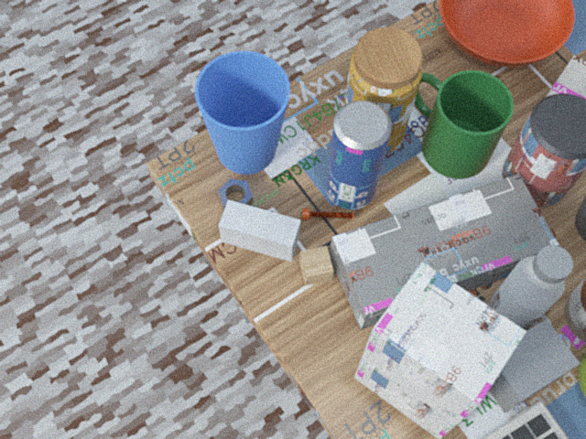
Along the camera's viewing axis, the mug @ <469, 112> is 85.0 centimetres out.
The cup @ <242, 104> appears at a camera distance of 83.2 centimetres.
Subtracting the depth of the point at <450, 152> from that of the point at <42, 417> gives 64.5 centimetres.
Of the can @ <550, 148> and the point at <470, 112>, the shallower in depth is the can @ <550, 148>.
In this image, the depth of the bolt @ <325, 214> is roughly 81.1 centimetres.
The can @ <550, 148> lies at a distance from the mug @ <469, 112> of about 13.7 centimetres.
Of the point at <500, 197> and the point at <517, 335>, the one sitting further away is the point at <500, 197>.
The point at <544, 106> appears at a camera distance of 75.1 centimetres.
